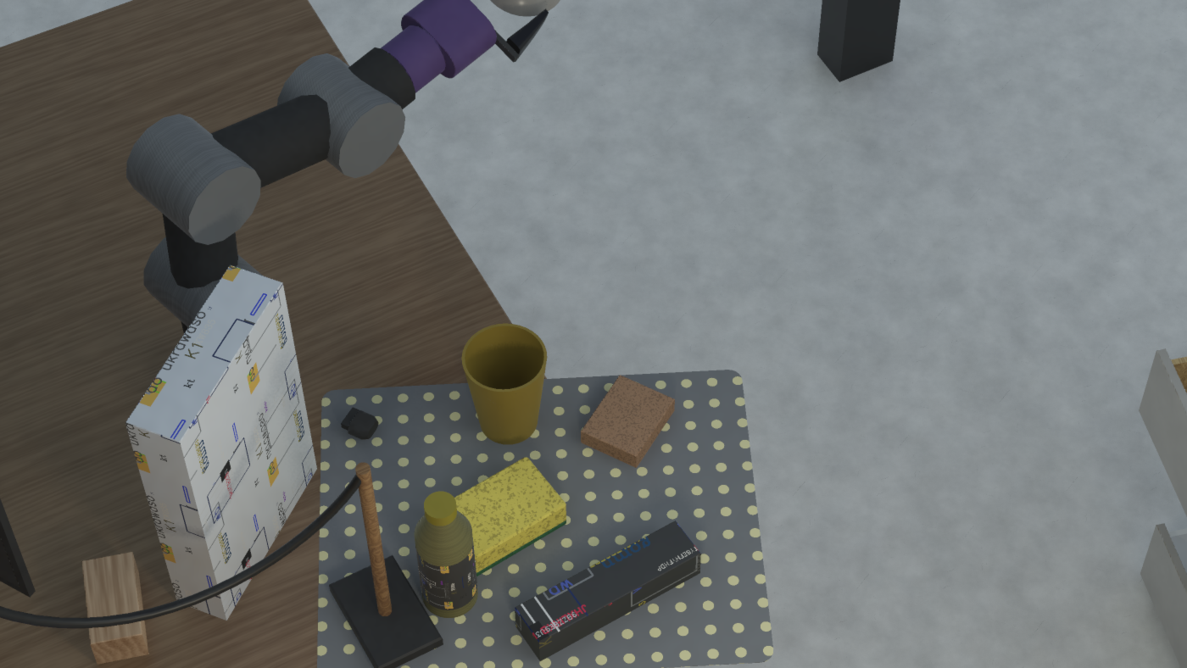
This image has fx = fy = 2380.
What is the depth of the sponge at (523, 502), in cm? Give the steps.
Physical size ~ 9.3 cm
Edges: (472, 533), (551, 486)
Size in the image = sqrt((551 - 472)**2 + (533 - 486)**2) = 92 px
Distance = focal length * physical size / size in the image = 2380 * 9.3 / 92 = 240.6 cm
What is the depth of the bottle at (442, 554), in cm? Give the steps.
Physical size ~ 5.2 cm
Edges: (417, 557), (473, 551)
Size in the image = sqrt((473 - 417)**2 + (557 - 551)**2) = 56 px
Distance = focal length * physical size / size in the image = 2380 * 5.2 / 56 = 221.0 cm
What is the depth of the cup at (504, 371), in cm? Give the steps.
Physical size ~ 12.3 cm
Edges: (504, 324), (504, 443)
Size in the image = 443 - 324 = 119 px
Distance = focal length * physical size / size in the image = 2380 * 12.3 / 119 = 246.0 cm
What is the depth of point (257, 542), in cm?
230.9
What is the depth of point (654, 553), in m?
2.294
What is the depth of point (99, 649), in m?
2.250
